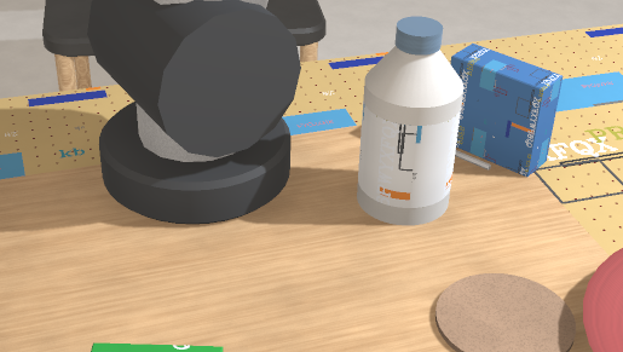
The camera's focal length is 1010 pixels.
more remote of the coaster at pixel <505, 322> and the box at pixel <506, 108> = The box.
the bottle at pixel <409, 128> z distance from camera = 66 cm.
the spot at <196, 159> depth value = 70 cm.
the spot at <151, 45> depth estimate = 64 cm.
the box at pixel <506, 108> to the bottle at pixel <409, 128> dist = 12 cm.
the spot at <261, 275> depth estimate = 65 cm.
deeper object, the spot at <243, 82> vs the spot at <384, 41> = The spot at <384, 41>.
